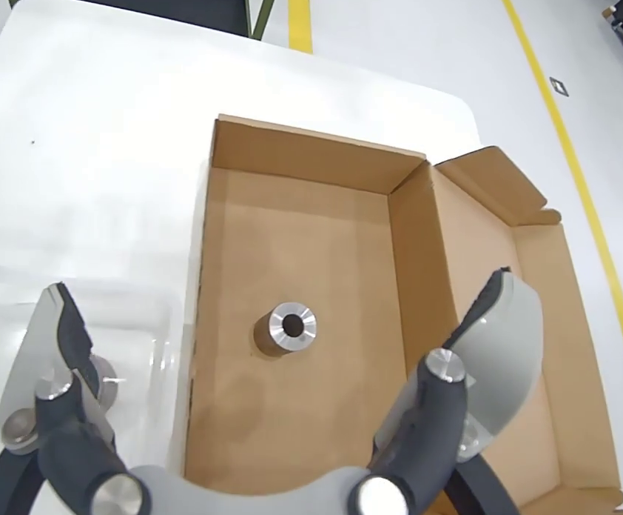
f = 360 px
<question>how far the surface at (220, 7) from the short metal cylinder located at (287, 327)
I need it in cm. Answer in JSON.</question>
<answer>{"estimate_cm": 123}</answer>
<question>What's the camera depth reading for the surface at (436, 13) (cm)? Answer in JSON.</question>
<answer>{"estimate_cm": 172}</answer>
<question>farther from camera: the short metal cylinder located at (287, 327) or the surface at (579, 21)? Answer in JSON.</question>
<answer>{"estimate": "surface at (579, 21)"}</answer>
